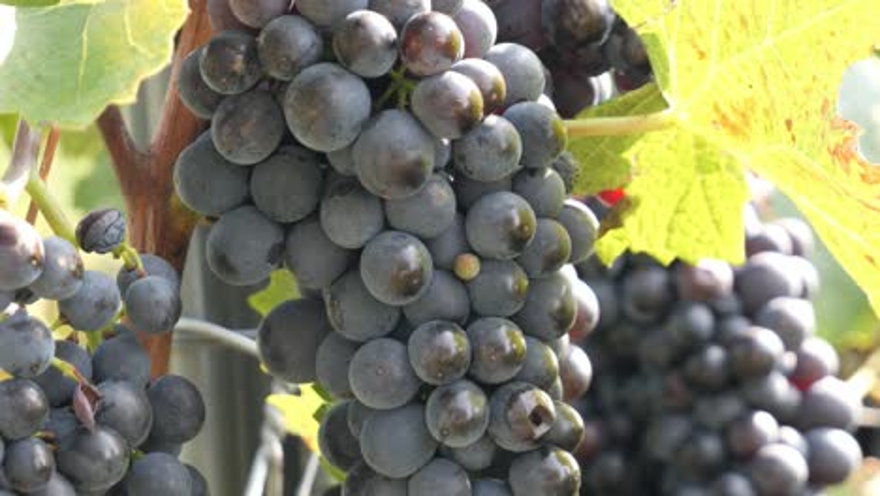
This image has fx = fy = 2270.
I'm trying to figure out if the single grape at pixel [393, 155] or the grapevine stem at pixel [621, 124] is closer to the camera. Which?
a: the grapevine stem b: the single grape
b: the single grape

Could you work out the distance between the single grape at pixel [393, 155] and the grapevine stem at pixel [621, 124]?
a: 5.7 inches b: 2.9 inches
b: 2.9 inches

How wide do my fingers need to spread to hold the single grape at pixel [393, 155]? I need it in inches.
0.5 inches

